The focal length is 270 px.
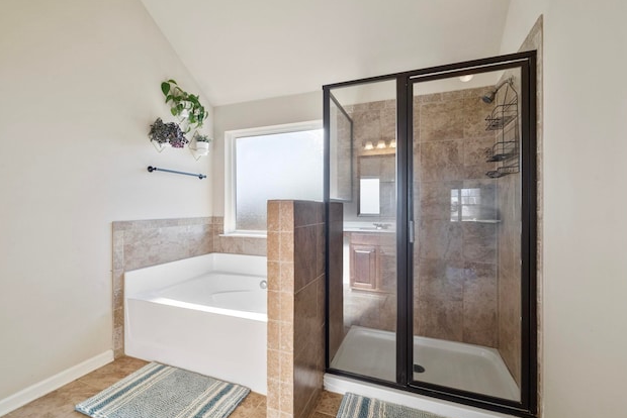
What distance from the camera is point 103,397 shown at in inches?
64.6

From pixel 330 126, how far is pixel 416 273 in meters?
1.25

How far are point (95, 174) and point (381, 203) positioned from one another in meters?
2.18

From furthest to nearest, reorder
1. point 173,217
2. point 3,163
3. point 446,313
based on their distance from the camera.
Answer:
point 173,217
point 446,313
point 3,163

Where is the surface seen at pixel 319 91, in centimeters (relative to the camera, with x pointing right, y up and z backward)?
(6, 116, -263)

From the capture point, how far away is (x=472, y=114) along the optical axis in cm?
203

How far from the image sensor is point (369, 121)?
2.20 meters

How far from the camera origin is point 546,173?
127 cm

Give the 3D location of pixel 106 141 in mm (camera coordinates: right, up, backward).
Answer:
(-1582, 514, -2044)

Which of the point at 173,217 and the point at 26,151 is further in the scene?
the point at 173,217

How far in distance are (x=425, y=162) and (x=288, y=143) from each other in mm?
1449

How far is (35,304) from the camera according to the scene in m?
1.67

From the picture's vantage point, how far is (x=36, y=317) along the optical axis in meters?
1.67

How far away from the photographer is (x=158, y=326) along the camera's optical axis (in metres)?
1.98

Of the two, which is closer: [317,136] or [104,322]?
[104,322]

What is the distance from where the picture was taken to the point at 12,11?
1.57m

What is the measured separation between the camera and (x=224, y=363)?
177 cm

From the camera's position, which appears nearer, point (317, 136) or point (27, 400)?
point (27, 400)

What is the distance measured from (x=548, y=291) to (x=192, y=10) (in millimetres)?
3155

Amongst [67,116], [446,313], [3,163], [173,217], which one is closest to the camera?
[3,163]

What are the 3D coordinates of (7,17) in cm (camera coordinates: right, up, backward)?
(-177, 111, -155)

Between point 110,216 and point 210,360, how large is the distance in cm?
134

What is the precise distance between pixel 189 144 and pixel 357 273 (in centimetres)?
213
